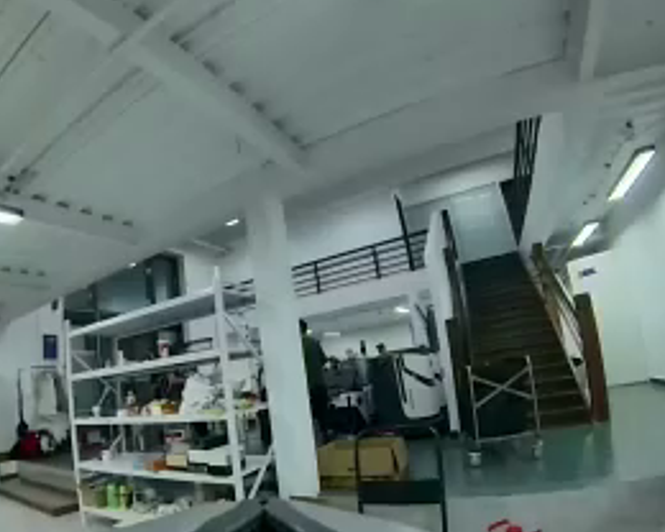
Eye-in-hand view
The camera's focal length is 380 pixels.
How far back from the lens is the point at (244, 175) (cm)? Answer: Approx. 316.9 centimetres
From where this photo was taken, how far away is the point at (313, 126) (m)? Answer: Approx. 2.736 metres
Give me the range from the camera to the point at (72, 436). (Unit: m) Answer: Approx. 2.888 metres
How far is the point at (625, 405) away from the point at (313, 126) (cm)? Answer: Approx. 435.5 centimetres
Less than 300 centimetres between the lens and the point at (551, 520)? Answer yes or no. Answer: Yes
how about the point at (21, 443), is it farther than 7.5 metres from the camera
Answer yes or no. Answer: No
